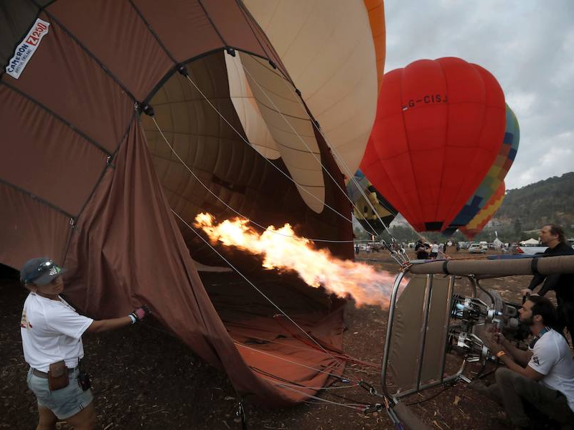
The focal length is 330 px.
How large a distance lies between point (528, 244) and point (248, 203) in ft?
169

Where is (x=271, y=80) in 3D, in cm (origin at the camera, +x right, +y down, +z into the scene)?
(-23, -203, 501)

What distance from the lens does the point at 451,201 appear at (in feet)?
37.1

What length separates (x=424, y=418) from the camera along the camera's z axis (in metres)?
3.06

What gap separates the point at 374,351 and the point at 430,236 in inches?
2470

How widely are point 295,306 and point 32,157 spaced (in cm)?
461

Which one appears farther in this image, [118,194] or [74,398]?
[118,194]

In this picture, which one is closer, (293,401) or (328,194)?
(293,401)

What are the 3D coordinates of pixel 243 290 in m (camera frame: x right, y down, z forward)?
(-0.87, 1.51, 6.65)

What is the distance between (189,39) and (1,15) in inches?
71.1

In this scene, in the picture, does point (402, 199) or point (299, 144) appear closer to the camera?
point (299, 144)

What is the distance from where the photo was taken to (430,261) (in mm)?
2485

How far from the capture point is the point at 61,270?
7.24ft

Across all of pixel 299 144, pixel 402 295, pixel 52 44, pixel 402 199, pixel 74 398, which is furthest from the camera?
pixel 402 199

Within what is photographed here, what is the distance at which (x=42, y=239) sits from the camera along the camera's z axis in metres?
3.30

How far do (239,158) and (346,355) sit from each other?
453 cm

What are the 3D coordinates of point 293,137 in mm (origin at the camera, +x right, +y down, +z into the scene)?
(102, -1292, 5563)

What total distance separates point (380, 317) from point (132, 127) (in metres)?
4.99

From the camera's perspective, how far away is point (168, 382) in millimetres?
3421

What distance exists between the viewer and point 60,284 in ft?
7.28

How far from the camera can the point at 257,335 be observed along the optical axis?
5.06 m

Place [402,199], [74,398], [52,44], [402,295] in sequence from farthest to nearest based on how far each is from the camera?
[402,199], [52,44], [402,295], [74,398]

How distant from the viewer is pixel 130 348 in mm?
3856
